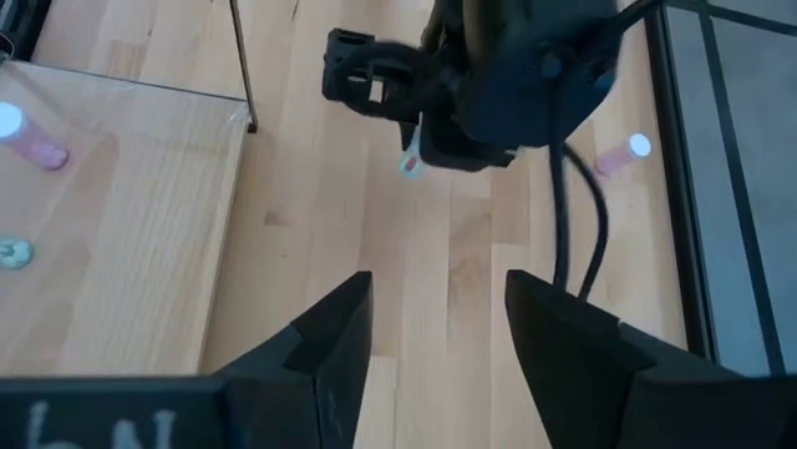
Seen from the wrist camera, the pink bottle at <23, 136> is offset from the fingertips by 26.8 centimeters to the left.
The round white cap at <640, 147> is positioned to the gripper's right.
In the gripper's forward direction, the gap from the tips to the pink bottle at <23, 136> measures 18.2 centimeters.
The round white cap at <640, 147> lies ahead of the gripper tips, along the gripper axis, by 34.4 centimeters.
